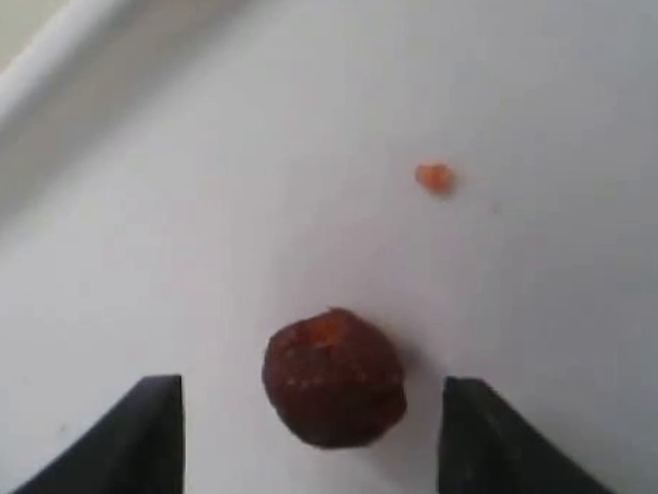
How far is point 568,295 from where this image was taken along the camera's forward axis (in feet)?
0.418

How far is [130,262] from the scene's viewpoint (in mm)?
150

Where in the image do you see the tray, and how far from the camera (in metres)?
[21,110], 0.142 metres

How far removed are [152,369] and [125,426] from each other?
0.211 feet

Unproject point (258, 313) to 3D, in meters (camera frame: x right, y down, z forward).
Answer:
(-0.014, 0.014, 0.146)

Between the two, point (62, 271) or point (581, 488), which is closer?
point (581, 488)

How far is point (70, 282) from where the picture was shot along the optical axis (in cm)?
15.6

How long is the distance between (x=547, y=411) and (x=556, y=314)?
2.0 cm

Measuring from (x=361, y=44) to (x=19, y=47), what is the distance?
6.9cm

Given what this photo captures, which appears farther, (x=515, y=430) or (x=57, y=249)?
(x=57, y=249)

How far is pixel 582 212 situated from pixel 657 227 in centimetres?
1.2

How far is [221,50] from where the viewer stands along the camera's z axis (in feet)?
0.419

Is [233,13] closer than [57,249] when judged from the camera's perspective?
Yes

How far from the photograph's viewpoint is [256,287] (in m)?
0.144

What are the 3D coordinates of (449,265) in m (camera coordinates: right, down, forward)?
(0.022, 0.003, 0.131)

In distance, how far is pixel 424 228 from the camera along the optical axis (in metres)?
0.130

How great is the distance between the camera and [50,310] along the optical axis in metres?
0.160

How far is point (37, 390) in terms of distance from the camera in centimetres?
17.0
